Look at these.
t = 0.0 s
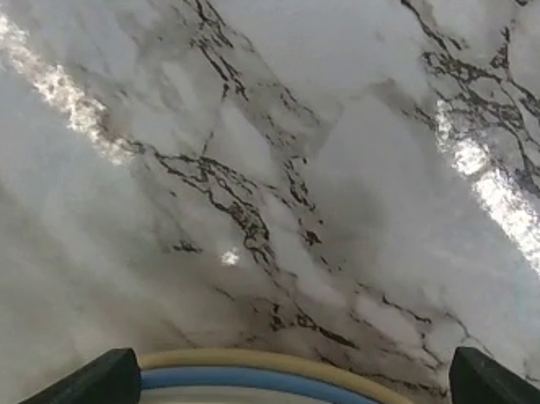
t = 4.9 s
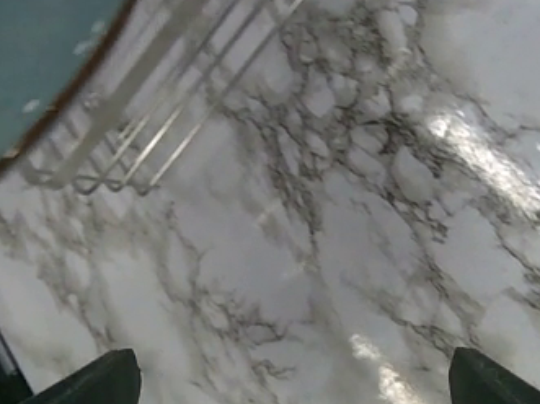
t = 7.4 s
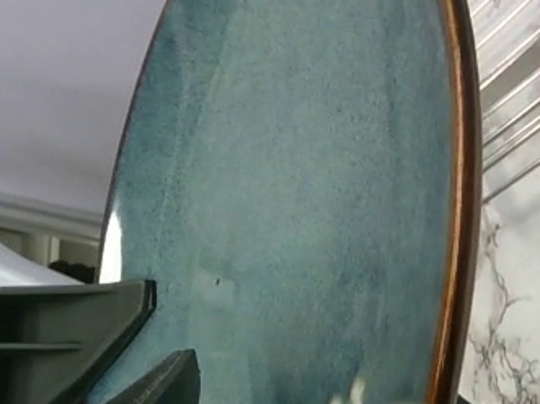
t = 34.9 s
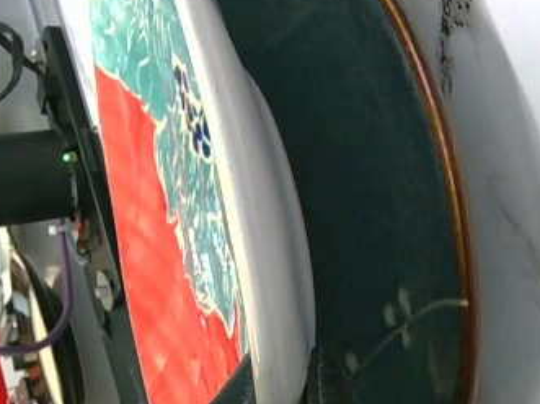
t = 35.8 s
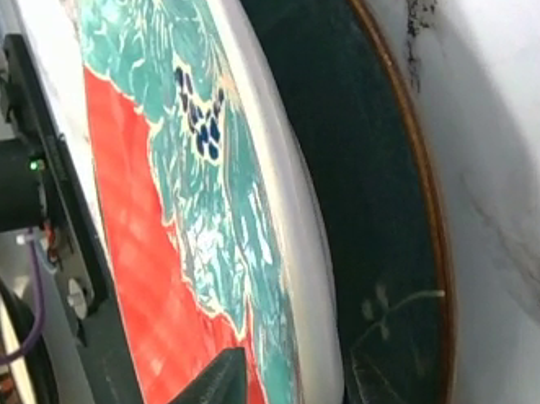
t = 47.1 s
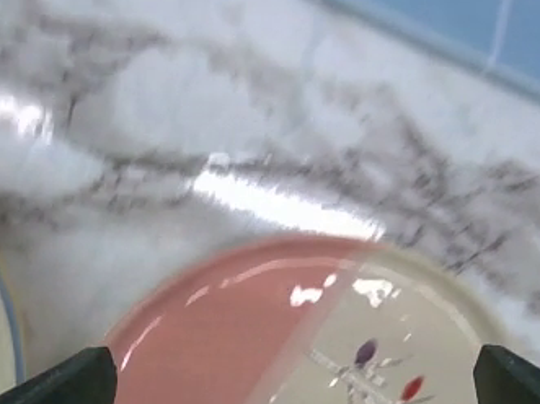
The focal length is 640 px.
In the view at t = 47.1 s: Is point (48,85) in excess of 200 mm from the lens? Yep
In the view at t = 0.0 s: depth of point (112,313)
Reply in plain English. Roughly 195 mm.
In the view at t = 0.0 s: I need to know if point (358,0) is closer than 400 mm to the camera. Yep
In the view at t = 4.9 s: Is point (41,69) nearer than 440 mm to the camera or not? Yep
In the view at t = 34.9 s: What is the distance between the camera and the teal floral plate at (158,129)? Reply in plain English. Maybe 245 mm.
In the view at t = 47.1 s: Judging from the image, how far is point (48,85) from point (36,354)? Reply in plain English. It comes to 106 mm.
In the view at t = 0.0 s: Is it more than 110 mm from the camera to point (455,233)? Yep
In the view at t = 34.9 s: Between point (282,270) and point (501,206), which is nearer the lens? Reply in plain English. Point (282,270) is closest.
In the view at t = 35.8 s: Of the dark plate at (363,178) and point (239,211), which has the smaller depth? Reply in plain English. the dark plate at (363,178)
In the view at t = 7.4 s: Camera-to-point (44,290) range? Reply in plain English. The camera is 262 mm from point (44,290).
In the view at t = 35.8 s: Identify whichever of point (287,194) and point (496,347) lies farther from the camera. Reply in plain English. That's point (496,347).
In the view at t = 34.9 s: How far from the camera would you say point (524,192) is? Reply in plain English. About 141 mm.
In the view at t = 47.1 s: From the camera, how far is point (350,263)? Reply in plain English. About 264 mm.
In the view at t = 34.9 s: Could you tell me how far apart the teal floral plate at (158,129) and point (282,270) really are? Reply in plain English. Somewhere around 145 mm.
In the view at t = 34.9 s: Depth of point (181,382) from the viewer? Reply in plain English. I'd say 262 mm.
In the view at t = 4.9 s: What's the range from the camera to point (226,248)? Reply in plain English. The depth is 484 mm.
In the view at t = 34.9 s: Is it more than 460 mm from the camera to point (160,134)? Nope
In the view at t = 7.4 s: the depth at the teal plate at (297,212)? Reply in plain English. It's about 152 mm away.
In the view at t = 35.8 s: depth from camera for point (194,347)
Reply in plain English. Roughly 255 mm.
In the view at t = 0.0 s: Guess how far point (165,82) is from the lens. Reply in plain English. Roughly 175 mm.
